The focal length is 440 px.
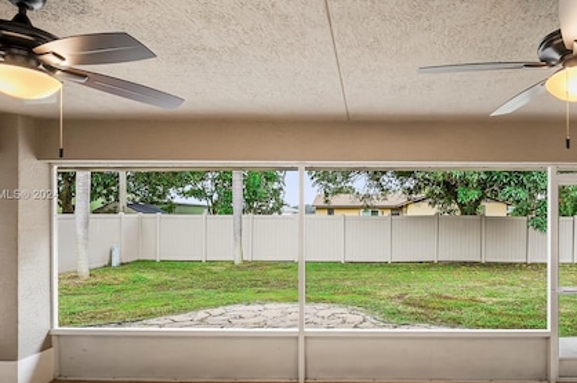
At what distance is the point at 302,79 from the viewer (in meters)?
2.92

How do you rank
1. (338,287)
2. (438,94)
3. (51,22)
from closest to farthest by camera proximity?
(51,22) → (438,94) → (338,287)

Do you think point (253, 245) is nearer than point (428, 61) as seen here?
No

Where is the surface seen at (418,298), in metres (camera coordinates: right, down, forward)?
(1.83, 1.50, 6.07)

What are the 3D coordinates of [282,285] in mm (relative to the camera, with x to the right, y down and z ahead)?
(-72, 1373, 6457)

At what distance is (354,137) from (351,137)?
0.09 feet

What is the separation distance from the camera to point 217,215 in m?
6.46

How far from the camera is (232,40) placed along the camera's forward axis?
232 centimetres

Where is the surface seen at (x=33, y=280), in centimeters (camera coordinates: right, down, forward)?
(-234, 83, 432)

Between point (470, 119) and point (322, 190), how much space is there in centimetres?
280

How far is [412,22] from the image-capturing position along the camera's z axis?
2.02 meters

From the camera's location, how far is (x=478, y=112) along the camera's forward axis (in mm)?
3662

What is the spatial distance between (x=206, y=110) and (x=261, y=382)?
2.58 meters

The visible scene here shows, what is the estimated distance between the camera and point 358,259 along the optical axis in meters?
6.27

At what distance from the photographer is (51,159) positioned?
4394mm

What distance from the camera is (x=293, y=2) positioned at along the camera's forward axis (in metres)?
1.87

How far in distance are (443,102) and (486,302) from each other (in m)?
3.58

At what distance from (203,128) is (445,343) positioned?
308 centimetres

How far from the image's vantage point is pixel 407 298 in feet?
20.0

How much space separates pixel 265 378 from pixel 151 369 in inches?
44.1

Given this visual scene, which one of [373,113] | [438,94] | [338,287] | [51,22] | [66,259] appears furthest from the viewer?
[338,287]

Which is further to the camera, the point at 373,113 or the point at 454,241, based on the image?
the point at 454,241

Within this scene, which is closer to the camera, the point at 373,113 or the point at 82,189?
the point at 373,113
